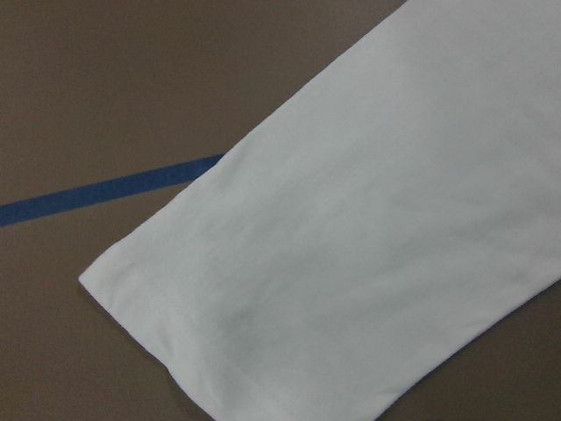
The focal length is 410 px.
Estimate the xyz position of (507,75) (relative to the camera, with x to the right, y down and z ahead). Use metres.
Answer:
(0.122, -0.074, 0.220)

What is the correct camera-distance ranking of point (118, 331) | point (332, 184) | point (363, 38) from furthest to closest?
point (363, 38)
point (332, 184)
point (118, 331)

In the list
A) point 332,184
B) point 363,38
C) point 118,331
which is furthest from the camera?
point 363,38

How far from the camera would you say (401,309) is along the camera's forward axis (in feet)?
0.611

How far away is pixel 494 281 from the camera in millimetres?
192

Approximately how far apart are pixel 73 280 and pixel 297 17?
6.85 inches

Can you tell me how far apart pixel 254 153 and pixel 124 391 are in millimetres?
120

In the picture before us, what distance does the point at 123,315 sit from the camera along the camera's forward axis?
7.02 inches

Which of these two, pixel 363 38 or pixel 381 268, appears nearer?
pixel 381 268

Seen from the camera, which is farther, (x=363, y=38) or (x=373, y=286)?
(x=363, y=38)

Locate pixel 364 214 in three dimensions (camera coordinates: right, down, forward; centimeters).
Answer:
(4.0, 0.1, 19.6)

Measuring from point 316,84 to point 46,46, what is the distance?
0.458 ft

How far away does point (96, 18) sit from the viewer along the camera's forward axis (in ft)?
0.700

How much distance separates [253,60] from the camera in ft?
0.699

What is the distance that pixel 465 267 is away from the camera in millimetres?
193

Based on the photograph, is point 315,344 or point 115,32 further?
point 115,32

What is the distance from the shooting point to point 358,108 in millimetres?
210

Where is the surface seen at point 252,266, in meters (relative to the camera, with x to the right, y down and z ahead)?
(-0.013, 0.024, 0.187)

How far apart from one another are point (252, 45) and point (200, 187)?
0.083 m

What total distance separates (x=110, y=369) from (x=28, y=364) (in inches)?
1.36

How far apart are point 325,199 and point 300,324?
60 mm

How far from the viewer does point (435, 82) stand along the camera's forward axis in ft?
0.710

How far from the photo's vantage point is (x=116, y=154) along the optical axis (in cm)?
19.6
